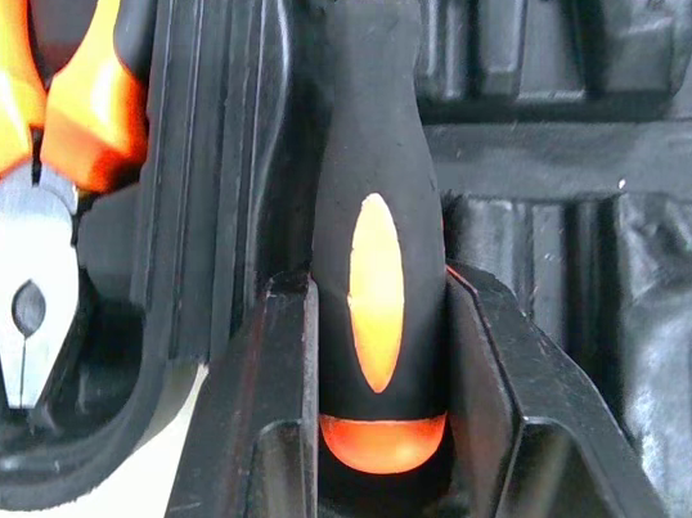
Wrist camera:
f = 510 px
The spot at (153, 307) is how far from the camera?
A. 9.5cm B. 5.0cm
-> A. 9.5cm
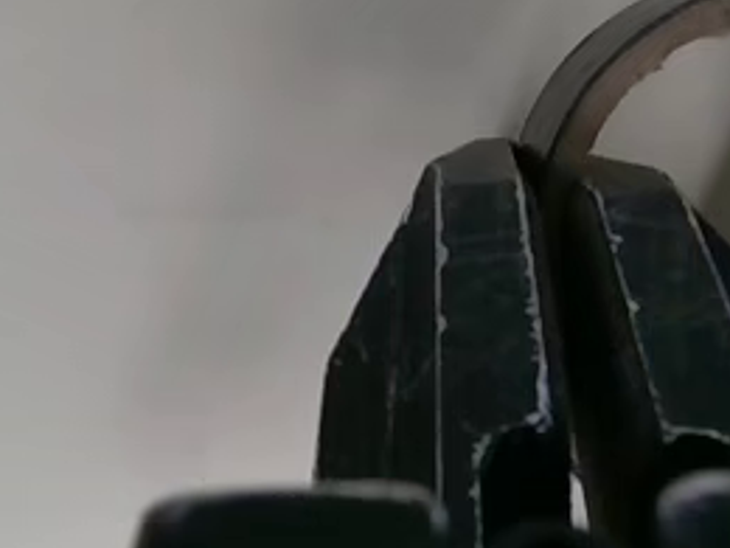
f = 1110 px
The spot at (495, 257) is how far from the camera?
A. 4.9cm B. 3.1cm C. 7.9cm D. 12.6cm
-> C. 7.9cm
